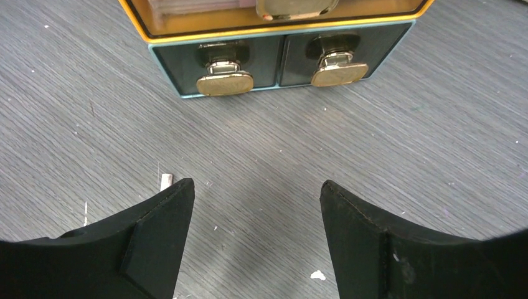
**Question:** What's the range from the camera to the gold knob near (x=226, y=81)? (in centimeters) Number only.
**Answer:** 17.9

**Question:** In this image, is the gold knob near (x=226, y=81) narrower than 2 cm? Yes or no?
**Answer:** No.

